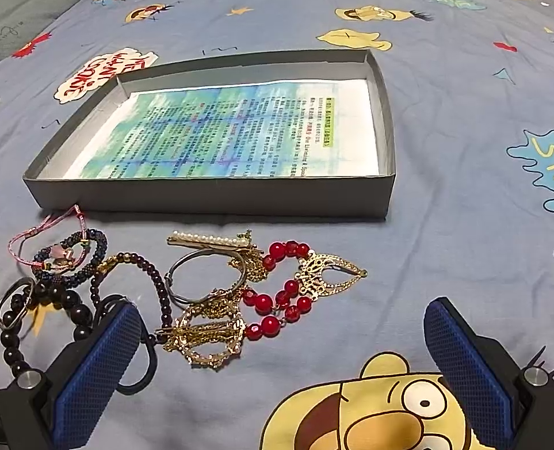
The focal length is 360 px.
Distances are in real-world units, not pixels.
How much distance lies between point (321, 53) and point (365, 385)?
0.977 feet

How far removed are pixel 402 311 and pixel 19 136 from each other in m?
0.478

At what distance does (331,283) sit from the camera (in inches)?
7.51

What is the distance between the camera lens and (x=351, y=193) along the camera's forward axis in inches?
7.97

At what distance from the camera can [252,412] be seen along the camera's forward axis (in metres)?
0.155

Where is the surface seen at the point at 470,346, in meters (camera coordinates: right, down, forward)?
(0.052, 0.033, 0.081)

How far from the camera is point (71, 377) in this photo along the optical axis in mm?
68

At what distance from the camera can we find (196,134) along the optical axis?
308mm

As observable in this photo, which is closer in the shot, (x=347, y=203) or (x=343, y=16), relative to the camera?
(x=347, y=203)

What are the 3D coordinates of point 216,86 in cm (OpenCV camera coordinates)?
(-6.6, -14.9, 36.0)

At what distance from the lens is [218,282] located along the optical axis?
20.2 cm

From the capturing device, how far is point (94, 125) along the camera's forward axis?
0.337 meters

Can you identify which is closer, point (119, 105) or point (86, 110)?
point (86, 110)

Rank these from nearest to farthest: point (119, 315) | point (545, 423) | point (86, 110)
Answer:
1. point (545, 423)
2. point (119, 315)
3. point (86, 110)

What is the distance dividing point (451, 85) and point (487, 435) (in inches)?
13.61

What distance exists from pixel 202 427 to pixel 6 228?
25.8 centimetres

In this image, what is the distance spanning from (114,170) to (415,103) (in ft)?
0.920

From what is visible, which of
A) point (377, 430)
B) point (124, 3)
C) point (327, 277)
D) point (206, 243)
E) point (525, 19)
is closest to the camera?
point (377, 430)

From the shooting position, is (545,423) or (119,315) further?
(119,315)

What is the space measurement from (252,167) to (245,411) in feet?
0.571

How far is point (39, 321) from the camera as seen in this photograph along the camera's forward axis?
204 millimetres

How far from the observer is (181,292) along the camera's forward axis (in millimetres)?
200

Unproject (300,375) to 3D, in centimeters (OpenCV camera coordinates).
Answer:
(1.1, 7.4, 16.3)
